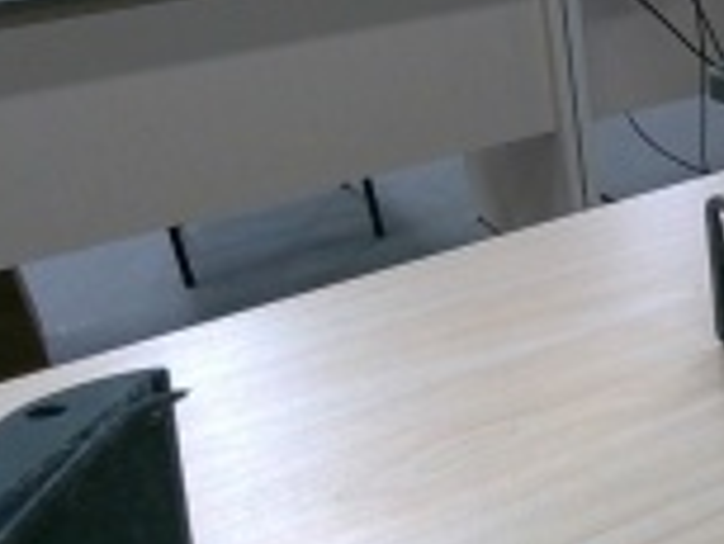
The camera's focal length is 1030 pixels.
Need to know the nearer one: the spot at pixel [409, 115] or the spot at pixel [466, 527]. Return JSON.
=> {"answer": "spot at pixel [466, 527]"}
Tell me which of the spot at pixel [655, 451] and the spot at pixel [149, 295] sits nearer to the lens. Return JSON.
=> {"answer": "spot at pixel [655, 451]"}
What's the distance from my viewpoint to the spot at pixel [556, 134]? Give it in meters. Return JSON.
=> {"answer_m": 1.75}
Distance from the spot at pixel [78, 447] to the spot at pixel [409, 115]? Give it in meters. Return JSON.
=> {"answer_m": 1.60}
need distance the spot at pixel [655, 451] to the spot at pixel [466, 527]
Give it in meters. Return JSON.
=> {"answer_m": 0.07}
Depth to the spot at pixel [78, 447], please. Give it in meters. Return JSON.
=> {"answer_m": 0.08}
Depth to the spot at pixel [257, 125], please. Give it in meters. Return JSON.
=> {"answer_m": 1.60}
